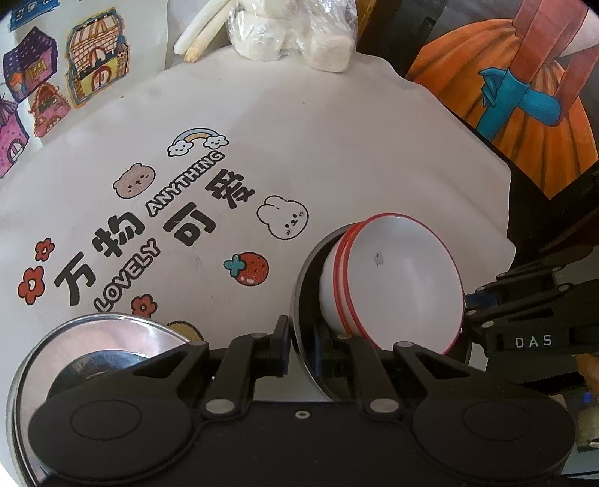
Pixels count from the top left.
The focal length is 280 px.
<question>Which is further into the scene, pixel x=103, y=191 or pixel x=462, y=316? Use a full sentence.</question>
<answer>Of pixel x=103, y=191 and pixel x=462, y=316, the more distant from the viewpoint is pixel x=103, y=191.</answer>
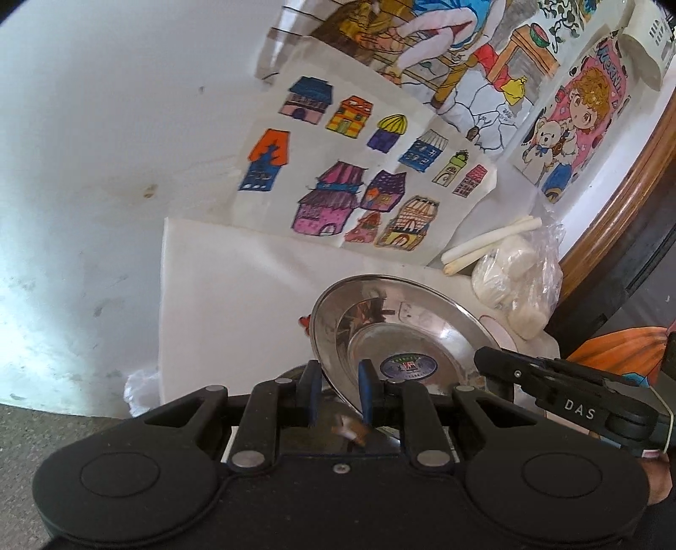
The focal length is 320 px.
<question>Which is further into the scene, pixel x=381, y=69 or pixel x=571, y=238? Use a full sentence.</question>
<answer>Of pixel x=381, y=69 and pixel x=571, y=238, the more distant from the viewpoint is pixel x=571, y=238.</answer>
